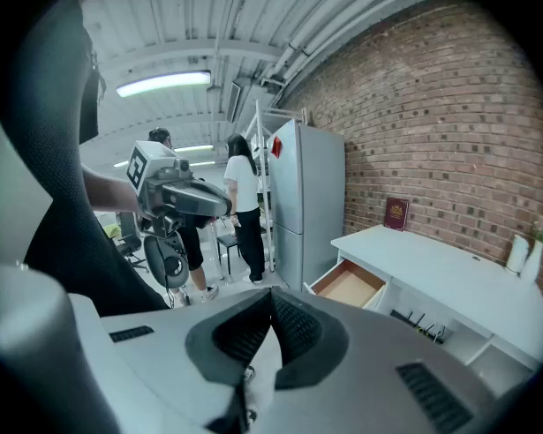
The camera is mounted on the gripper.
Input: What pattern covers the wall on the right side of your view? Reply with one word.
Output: Brick
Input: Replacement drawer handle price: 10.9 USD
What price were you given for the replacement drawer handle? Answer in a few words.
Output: 10.9 USD
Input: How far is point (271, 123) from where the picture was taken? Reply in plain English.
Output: The estimated depth of point (271, 123) from the camera is 148.9 cm.
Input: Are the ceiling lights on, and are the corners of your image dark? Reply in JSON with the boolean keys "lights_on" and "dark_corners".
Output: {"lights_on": true, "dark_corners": true}
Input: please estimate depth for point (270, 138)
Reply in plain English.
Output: The camera is separated from point (270, 138) by 118.8 cm.
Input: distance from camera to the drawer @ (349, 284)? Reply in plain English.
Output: Along the camera's viewing axis, the drawer @ (349, 284) is 66.6 cm out.
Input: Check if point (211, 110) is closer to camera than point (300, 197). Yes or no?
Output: No
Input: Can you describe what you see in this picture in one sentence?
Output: A fisheye view over a gripper shows a room with a brick wall, a tall fridge, a white counter with an open drawer, and people standing in the background.
